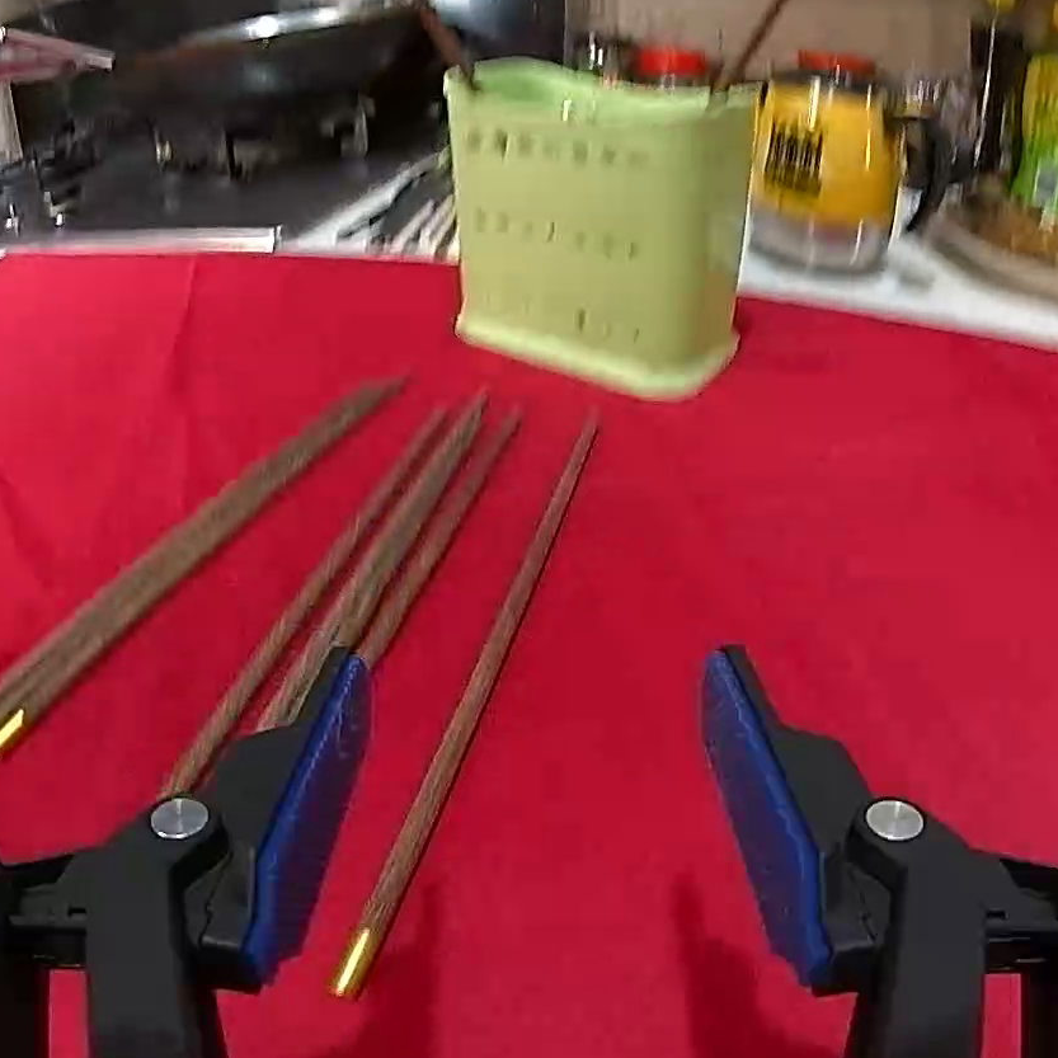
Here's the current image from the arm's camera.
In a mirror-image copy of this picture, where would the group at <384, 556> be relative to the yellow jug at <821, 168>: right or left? right
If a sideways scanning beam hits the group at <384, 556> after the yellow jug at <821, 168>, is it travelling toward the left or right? left
